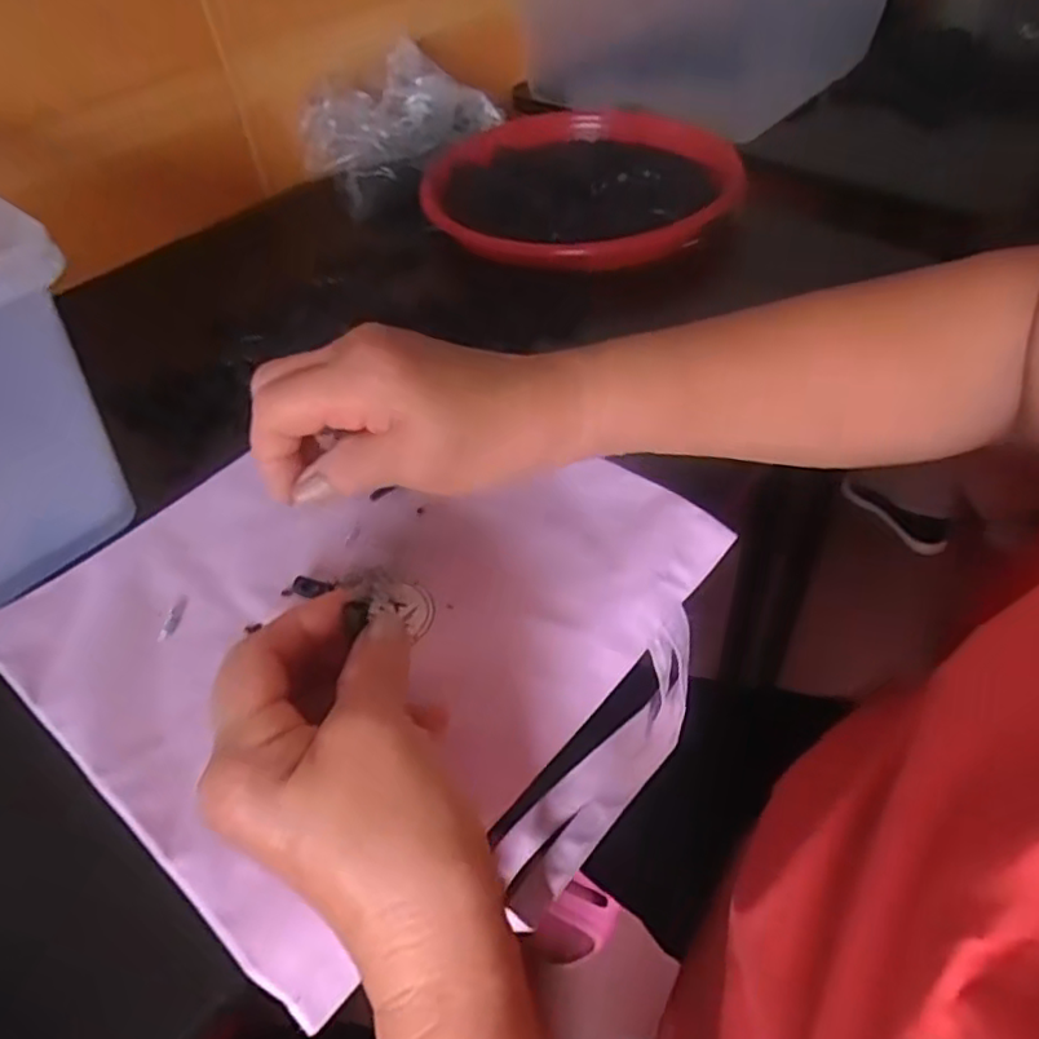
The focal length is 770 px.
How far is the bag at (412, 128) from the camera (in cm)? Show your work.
Opposite edges: (351, 216), (490, 98)
Physical size ≈ 15.3 cm
Apparent size = √((490 − 351)² + (216 − 98)²) = 182 px
Depth = focal length × physical size ÷ apparent size = 770 × 15.3 ÷ 182 = 64.7 cm
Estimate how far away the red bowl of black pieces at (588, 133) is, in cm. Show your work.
Opposite edges: (418, 190), (745, 190)
Physical size ≈ 25.5 cm
Apparent size = 745 − 418 = 327 px
Depth = focal length × physical size ÷ apparent size = 770 × 25.5 ÷ 327 = 60.0 cm
